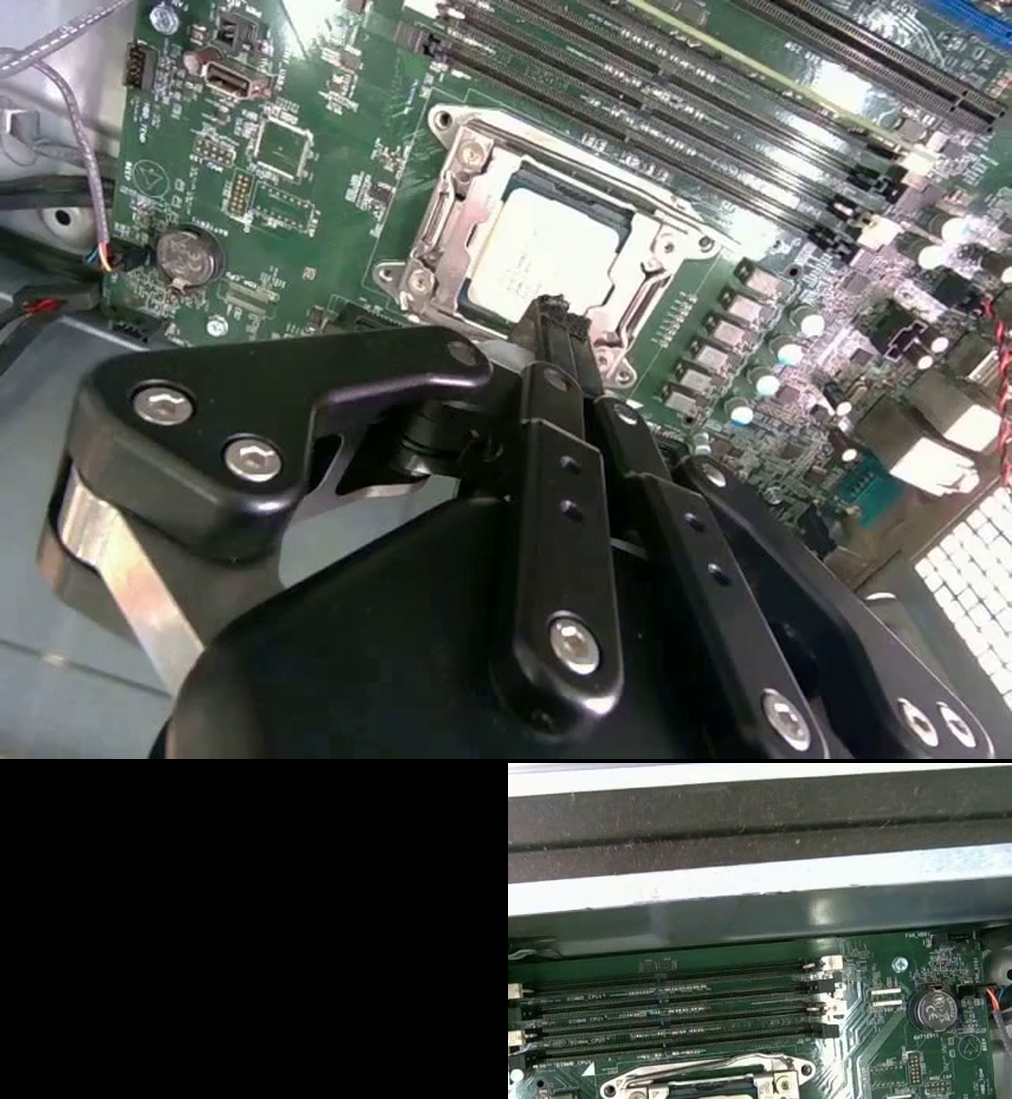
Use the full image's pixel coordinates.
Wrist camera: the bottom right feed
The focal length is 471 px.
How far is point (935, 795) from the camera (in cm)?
7.7
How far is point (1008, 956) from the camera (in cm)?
25.0
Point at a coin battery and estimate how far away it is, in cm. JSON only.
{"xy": [934, 1009], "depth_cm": 22.6}
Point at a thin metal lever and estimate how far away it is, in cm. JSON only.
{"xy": [681, 1069], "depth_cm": 22.0}
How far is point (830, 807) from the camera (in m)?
0.08
